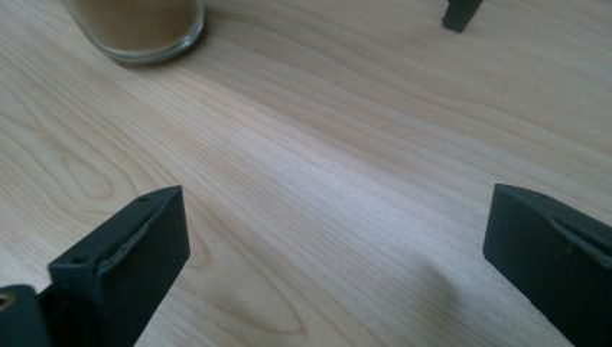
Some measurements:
distance the spot at (533, 143) to the jar at (137, 25) (inches) = 9
lens-to-jar at (137, 25) distance (inches) = 7
more distant: the spot at (339, 158) or the spot at (458, 70) = spot at (458, 70)
farther-by the spot at (533, 143) vs the spot at (410, 324) (inches) = 2
the spot at (108, 104) camera distance (inches) = 7
